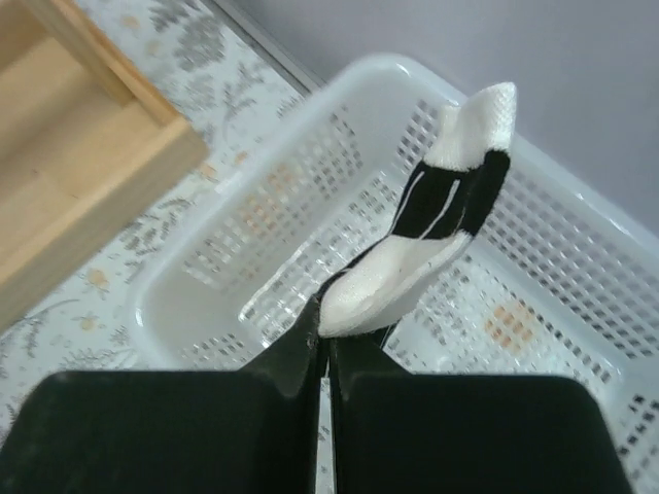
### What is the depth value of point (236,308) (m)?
0.346 m

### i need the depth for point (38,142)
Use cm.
38.9 cm

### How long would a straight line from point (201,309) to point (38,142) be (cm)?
25.5 cm

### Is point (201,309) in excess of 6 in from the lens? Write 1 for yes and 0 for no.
1

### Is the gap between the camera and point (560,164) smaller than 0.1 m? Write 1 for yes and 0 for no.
0

